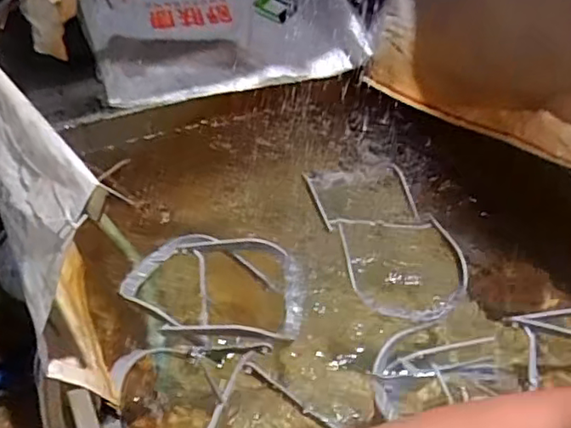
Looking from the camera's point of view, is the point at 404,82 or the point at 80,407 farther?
the point at 404,82

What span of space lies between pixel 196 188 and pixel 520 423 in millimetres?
728

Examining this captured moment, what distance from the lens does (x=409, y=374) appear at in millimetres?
761

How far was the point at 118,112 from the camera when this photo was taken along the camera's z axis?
1.068m

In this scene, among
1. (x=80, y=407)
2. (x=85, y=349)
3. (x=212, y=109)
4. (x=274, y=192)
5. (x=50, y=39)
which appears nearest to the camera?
(x=80, y=407)

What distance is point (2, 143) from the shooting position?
2.274 feet

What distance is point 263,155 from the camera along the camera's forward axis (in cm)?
108.9

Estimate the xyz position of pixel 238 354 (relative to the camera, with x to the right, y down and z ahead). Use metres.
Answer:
(-0.060, 0.180, 0.769)

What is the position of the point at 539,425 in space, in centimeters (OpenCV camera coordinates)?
(14.7, 12.3, 34.8)

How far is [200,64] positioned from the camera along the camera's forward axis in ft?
3.753

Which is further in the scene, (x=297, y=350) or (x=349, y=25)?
(x=349, y=25)

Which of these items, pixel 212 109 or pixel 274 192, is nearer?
pixel 274 192

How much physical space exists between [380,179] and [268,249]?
10.12 inches

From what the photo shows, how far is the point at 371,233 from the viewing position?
0.947 m

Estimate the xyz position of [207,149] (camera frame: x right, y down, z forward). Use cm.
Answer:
(-14.5, -11.9, 111.7)

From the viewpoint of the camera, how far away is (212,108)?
3.754 feet

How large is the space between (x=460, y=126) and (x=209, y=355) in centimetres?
62.5

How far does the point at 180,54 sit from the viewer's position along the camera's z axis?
115.3 cm

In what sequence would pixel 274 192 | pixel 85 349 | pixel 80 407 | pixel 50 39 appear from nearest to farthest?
pixel 80 407 < pixel 85 349 < pixel 50 39 < pixel 274 192

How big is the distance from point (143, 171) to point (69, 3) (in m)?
0.393

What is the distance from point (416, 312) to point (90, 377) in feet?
1.444

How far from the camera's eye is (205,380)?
0.784 meters

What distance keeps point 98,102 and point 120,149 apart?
0.090m
